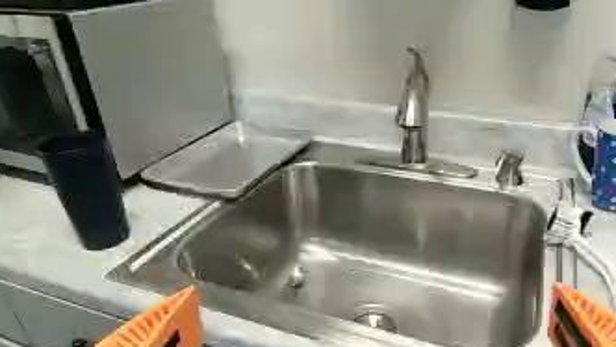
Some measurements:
which one is more distant the basin or the dark cup -> the basin
how long is the dark cup -> 170 millimetres
For this image, determine the depth of the faucet located at (x=414, y=102). -> 823 millimetres
